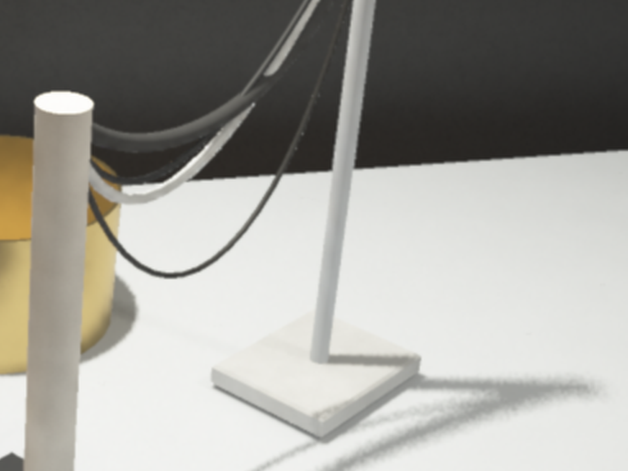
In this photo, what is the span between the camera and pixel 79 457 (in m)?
0.869

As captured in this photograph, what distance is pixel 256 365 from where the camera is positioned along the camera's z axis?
37.50 inches

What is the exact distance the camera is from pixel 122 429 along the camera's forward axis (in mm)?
900

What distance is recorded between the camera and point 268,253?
1.136 meters

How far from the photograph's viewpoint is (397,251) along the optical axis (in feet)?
3.816

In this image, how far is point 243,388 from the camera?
937 millimetres

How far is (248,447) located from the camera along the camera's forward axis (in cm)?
89.9

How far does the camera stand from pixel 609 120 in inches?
59.59

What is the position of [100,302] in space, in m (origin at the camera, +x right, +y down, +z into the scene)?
(-0.140, 0.044, 0.974)

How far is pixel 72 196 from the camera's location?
0.687 metres
